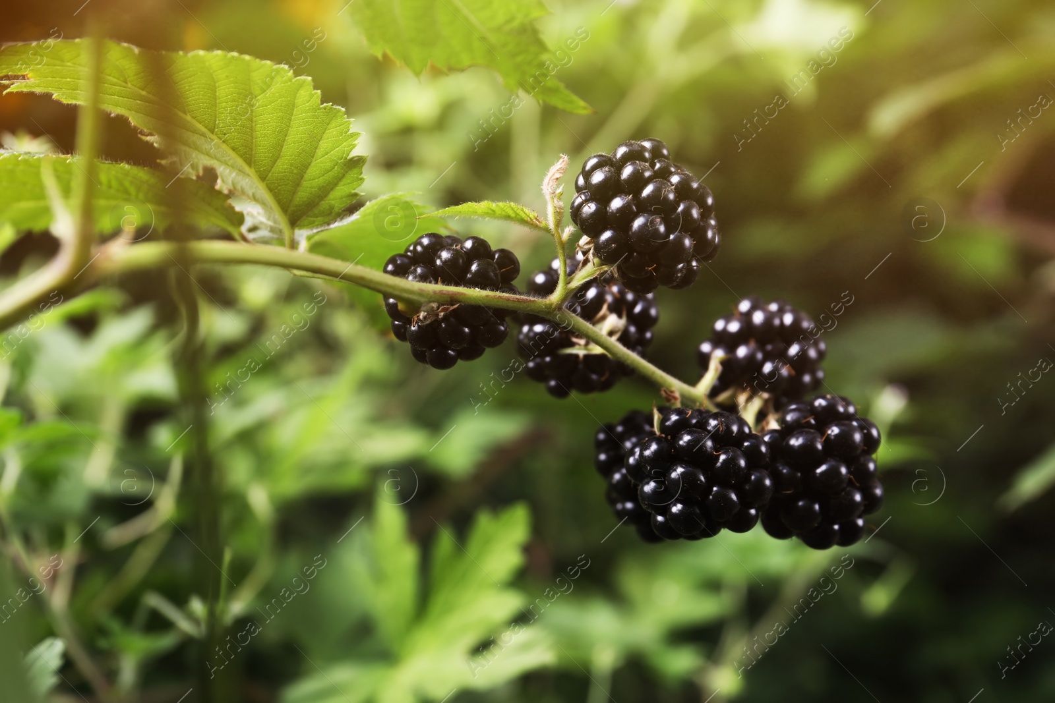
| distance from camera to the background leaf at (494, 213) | 142 millimetres |
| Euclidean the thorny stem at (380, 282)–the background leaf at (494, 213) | 22 millimetres |
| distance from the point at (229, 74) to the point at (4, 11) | 38 millimetres |
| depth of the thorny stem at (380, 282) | 133 millimetres |
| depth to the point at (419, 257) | 149 millimetres |
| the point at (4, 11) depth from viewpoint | 141 millimetres |
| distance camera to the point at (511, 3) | 153 millimetres |
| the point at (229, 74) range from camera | 137 millimetres |
